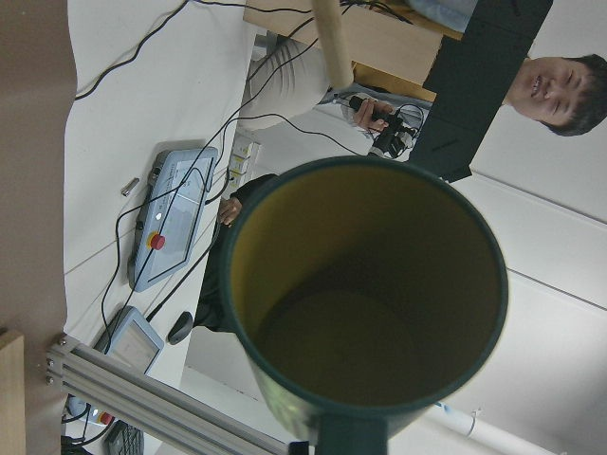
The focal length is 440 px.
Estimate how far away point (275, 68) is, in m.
1.11
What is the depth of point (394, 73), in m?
0.87
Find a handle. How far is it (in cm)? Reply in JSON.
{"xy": [344, 435], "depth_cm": 9.7}
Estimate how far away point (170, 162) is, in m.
0.81
